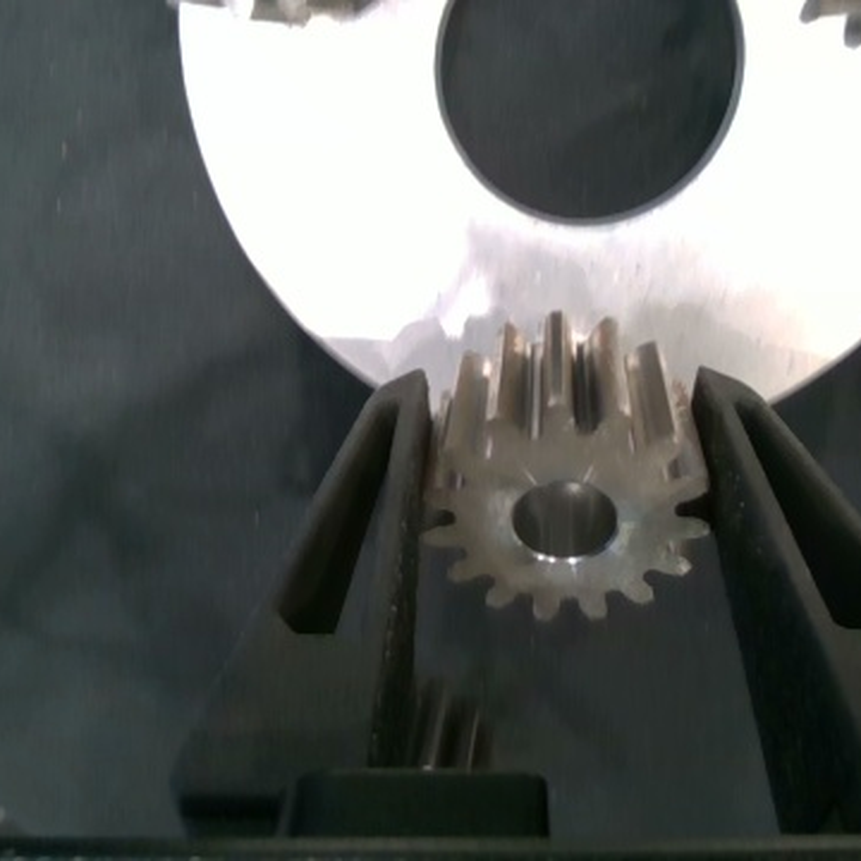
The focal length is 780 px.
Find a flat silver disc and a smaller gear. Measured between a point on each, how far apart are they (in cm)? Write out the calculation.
Flat silver disc: pixel (331, 216), depth ≈ 14.3 cm
Smaller gear: pixel (563, 498), depth ≈ 11.4 cm
Difference in the image plane ≈ 6.3 cm
Depth difference = 14.3 - 11.4 = 2.9 cm
Straight-line distance = √(difference in the image plane² + depth difference²) = √(6.3² + 2.9²) = 6.9 cm
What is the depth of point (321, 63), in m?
0.13
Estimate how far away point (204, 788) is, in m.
0.06
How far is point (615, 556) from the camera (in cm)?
11.1
